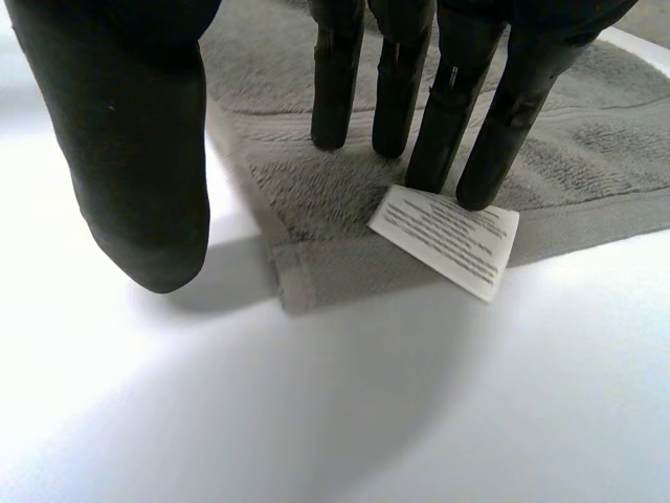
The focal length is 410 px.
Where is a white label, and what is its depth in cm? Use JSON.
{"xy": [445, 239], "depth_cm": 14.9}
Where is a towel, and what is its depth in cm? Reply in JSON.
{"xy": [586, 157], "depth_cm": 20.8}
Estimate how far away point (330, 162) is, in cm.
16.8
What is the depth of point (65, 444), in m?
0.090
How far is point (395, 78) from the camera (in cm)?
14.6
